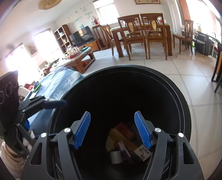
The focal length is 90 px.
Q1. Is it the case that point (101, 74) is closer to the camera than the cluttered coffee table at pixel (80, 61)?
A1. yes

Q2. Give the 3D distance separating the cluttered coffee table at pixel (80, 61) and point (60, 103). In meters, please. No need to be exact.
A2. 2.15

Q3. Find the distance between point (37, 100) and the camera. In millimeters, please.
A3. 153

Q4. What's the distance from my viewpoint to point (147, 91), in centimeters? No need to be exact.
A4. 21

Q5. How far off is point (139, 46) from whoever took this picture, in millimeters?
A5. 2448

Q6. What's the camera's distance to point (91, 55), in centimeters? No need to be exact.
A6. 247

